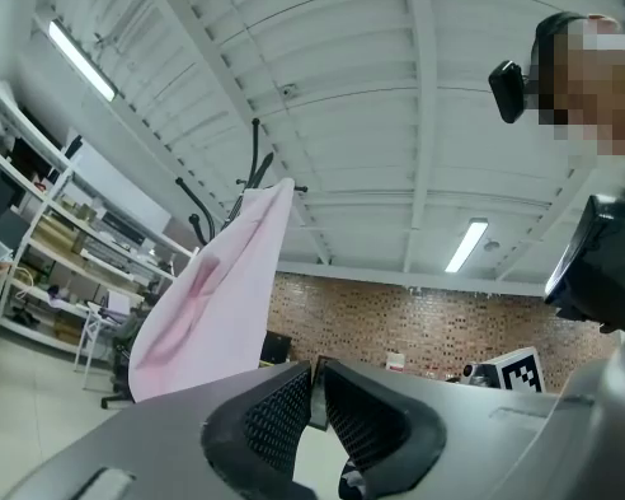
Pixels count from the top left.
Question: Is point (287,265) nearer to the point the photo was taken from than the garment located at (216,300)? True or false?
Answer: false

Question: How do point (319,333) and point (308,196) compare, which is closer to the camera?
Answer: Should be point (308,196).

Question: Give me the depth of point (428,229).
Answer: Estimated at 7.7 ft.

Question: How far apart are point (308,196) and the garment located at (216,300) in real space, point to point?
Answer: Straight line: 7.7 ft.

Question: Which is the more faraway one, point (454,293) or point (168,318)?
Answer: Point (454,293) is further away.

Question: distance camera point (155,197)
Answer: Approximately 8.2 ft.

